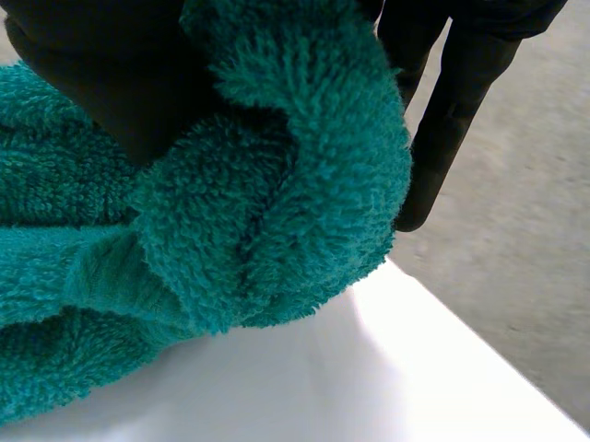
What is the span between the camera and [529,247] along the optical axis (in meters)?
0.566

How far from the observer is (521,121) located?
20.26 inches

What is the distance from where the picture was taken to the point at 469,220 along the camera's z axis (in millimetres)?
544

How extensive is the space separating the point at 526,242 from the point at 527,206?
0.058m

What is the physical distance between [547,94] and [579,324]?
0.392 m

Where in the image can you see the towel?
(277,184)

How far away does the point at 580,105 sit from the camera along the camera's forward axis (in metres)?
0.518

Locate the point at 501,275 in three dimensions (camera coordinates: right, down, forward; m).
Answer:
(0.334, 0.092, 0.573)

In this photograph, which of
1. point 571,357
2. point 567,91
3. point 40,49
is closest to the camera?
point 40,49

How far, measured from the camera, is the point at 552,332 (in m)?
0.609

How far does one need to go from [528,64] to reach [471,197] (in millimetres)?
195

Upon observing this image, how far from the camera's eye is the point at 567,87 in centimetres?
51.0

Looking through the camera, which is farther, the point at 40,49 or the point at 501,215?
the point at 501,215

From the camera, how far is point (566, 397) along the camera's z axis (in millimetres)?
645

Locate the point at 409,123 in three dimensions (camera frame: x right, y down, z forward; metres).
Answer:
(0.163, -0.130, 0.500)

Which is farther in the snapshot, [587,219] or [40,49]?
[587,219]

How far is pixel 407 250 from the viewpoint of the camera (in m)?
0.545

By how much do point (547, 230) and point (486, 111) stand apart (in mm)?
218
